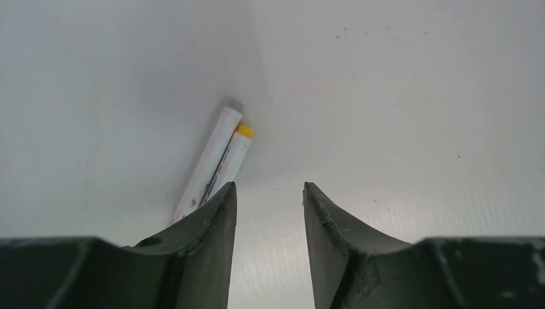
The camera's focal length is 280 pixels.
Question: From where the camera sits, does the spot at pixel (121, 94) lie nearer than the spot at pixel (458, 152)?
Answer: Yes.

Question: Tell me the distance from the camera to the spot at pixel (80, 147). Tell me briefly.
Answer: The depth of the spot at pixel (80, 147) is 18.8 centimeters.

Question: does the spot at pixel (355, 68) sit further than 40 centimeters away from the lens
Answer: No.

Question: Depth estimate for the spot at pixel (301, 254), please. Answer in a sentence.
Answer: By my estimate, the spot at pixel (301, 254) is 21.2 centimeters from the camera.

